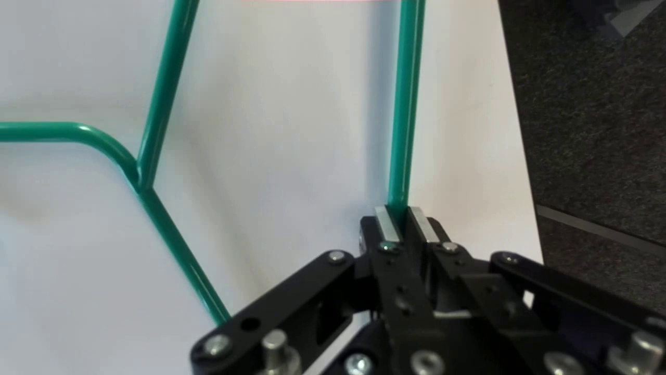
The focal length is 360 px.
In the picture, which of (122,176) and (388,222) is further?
(122,176)

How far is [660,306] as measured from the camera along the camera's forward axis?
1.033 m

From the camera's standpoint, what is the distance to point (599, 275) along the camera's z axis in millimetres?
1010

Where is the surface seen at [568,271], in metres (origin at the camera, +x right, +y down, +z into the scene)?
(0.682, 0.238, 1.010)

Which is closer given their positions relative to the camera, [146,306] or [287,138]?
[287,138]

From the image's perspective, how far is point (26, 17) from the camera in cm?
15.2

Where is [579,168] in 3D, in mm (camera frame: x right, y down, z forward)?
(646, -47, 913)

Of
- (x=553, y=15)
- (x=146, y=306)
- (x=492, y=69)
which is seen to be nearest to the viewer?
(x=492, y=69)

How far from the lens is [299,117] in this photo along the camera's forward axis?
159 millimetres

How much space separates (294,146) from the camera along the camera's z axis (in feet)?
0.537

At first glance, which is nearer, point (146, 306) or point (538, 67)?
point (146, 306)

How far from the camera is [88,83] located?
0.160 m

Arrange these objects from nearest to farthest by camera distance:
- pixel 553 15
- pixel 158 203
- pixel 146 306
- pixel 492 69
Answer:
pixel 492 69 < pixel 158 203 < pixel 146 306 < pixel 553 15

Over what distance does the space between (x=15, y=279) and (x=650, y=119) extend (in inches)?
46.80

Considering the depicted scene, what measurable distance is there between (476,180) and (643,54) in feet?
3.205

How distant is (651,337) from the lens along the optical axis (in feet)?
0.277

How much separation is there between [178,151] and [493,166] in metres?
0.146

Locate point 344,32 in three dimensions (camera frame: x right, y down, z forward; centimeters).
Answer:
(0.7, -6.4, 14.6)

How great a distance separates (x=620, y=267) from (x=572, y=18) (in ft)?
2.266

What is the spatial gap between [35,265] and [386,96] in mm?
206

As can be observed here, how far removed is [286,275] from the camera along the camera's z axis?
18.7cm

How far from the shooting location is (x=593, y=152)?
0.898 meters

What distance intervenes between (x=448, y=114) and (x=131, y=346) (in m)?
0.216
